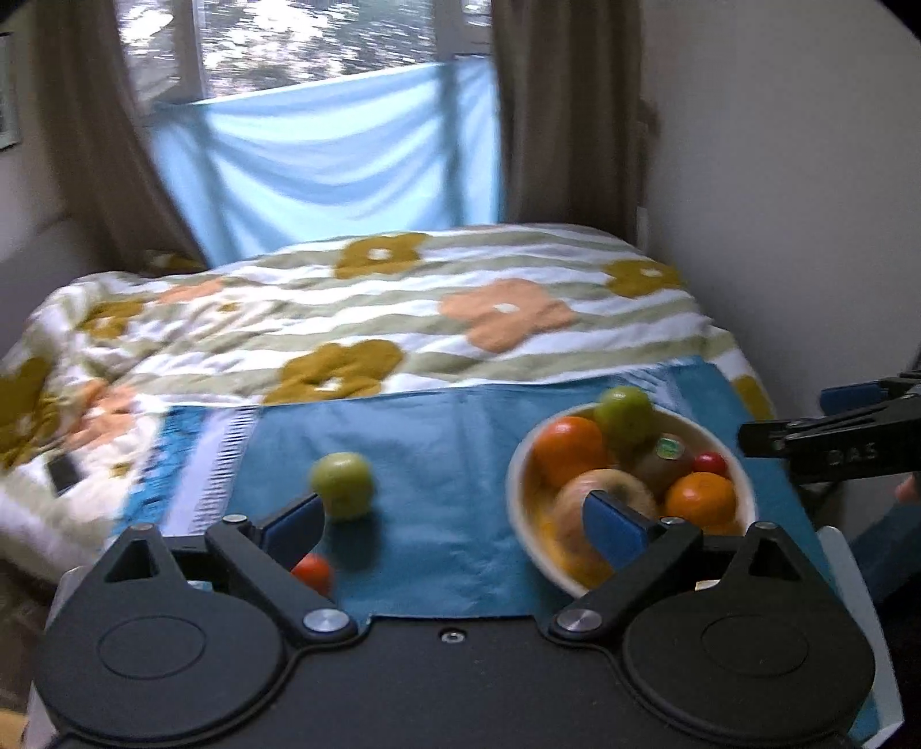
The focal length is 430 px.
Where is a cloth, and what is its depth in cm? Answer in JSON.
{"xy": [567, 61], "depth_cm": 101.2}
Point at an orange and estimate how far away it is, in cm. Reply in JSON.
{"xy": [570, 446], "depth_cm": 31.1}
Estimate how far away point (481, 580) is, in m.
0.285
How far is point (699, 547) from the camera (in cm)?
8.6
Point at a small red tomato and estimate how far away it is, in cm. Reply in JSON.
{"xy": [708, 461], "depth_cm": 30.6}
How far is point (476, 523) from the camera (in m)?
0.323
